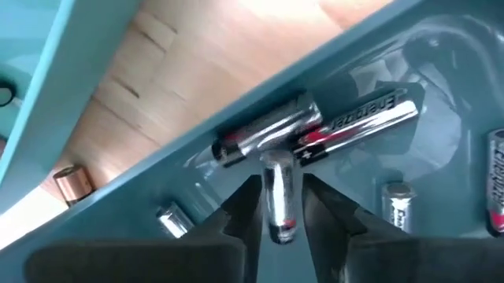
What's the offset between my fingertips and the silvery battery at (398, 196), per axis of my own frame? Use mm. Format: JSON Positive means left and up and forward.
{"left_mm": -53, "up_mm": -6, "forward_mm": 2}
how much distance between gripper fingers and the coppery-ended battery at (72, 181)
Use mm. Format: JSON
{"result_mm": 116}
